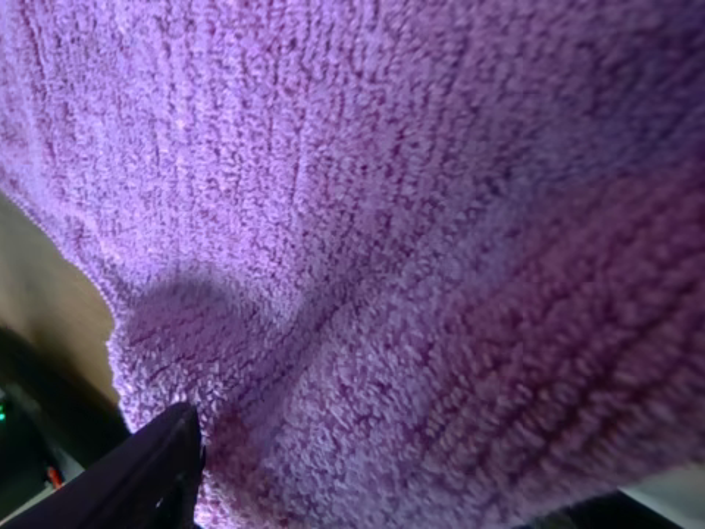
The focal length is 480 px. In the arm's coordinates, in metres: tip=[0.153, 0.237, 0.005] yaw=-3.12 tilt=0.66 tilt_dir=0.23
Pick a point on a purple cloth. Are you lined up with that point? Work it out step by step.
Purple cloth: at (425, 213)
Spot straight below the gripper: (375, 388)
Error right in the image ≈ 0.007 m
Error up in the image ≈ 0.046 m
Image right, in the arm's axes = (cos(yaw), sin(yaw)) = (cos(-3.12), sin(-3.12)) = (-1.000, -0.022)
Image up, in the arm's axes = (-sin(yaw), cos(yaw)) = (0.022, -1.000)
Move = error right * image right + error up * image up = 0.007 * (-1.000, -0.022) + 0.046 * (0.022, -1.000) = (-0.006, -0.046) m
New position = tip + move = (0.153, 0.237) + (-0.006, -0.046) = (0.147, 0.191) m
Distance to move = sqrt((-0.006)^2 + (-0.046)^2) = 0.046 m
Lined up (within 0.02 m)? 0.046 >= 0.02, so no
